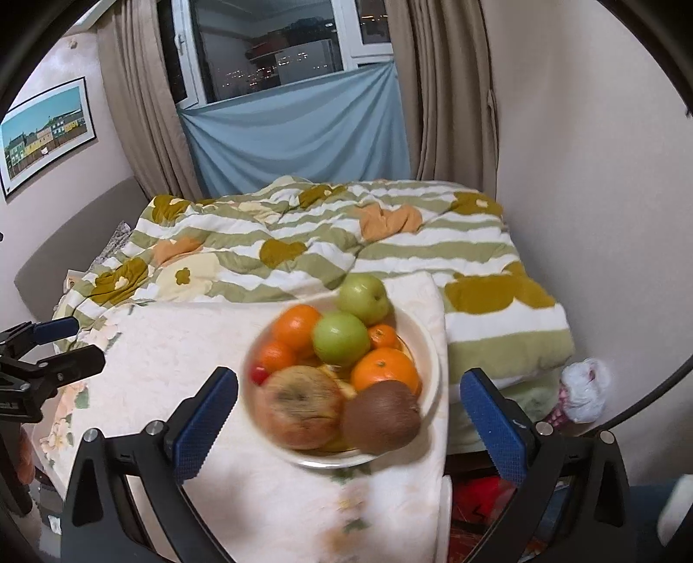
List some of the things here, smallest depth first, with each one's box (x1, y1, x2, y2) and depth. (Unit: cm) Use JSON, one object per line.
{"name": "orange fruit", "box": [350, 348, 421, 395], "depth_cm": 21.7}
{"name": "green apple", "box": [312, 311, 370, 367], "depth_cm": 22.9}
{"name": "orange fruit", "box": [257, 341, 297, 374], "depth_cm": 23.3}
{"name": "red cherry tomato", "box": [250, 365, 270, 386], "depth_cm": 24.9}
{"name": "white fruit bowl", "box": [239, 293, 441, 469], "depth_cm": 25.6}
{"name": "orange fruit", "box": [368, 324, 400, 349], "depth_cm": 25.6}
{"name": "green apple", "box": [338, 274, 391, 326], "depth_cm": 25.8}
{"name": "orange fruit", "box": [272, 304, 322, 359], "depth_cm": 25.9}
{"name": "bed", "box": [34, 176, 574, 514], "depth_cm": 76.6}
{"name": "striped duvet", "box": [56, 177, 573, 419], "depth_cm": 88.8}
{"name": "light blue cloth", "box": [180, 62, 411, 197], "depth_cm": 122.2}

